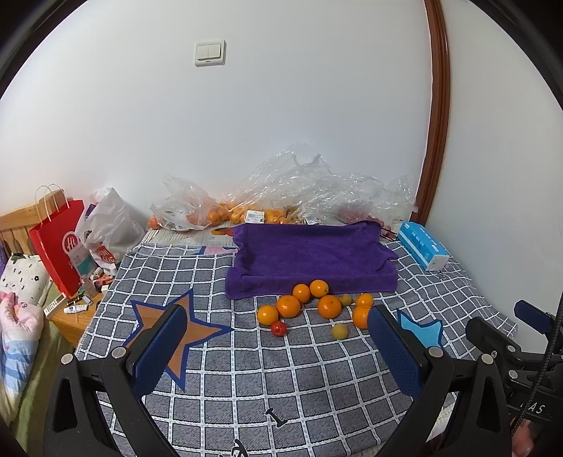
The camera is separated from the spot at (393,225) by 65.7 cm.
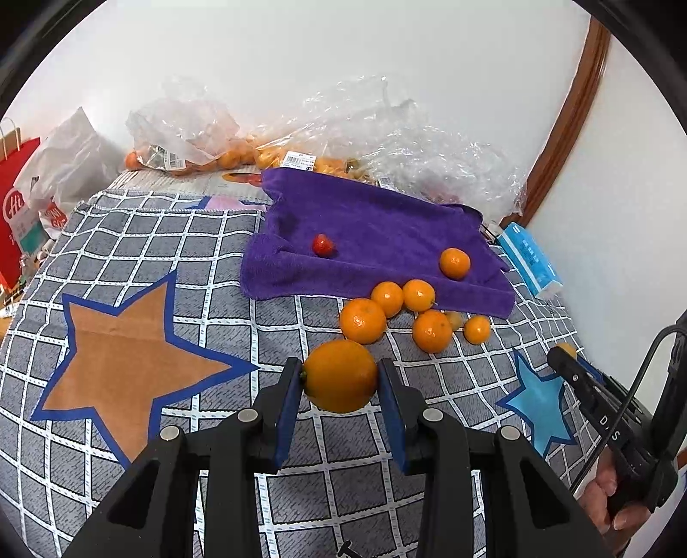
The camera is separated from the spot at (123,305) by 16.9 cm.
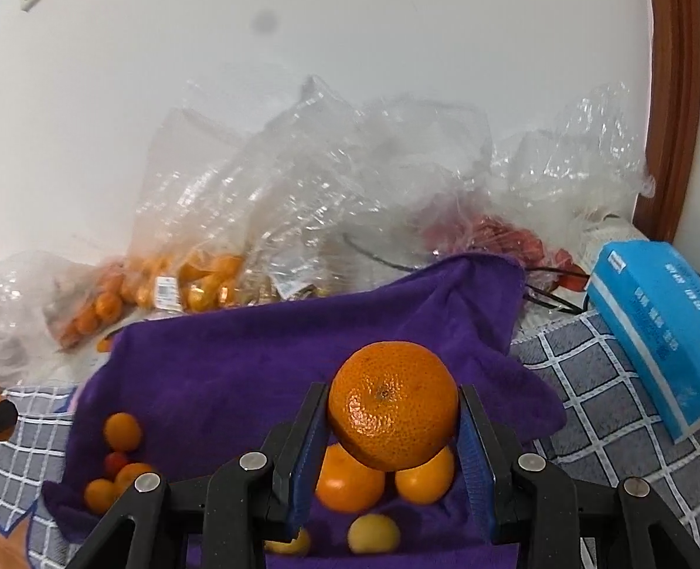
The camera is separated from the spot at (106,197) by 40.6 cm.
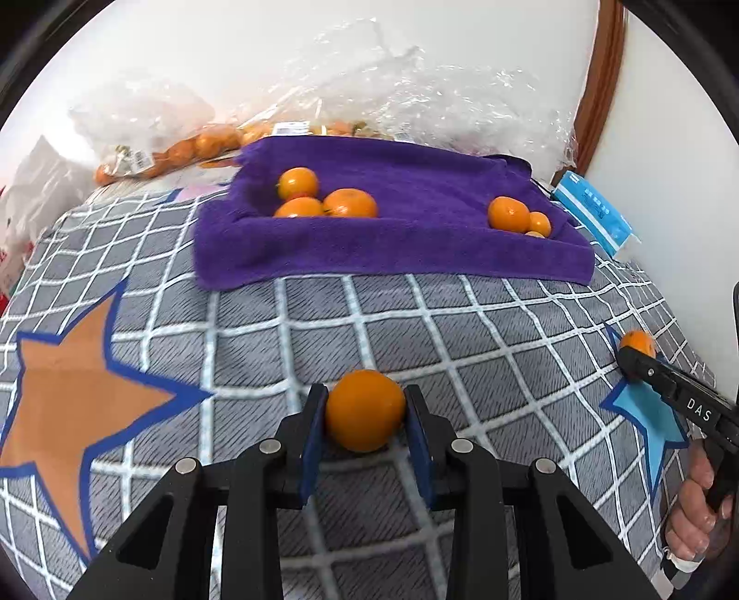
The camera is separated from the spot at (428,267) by 18.8 cm.
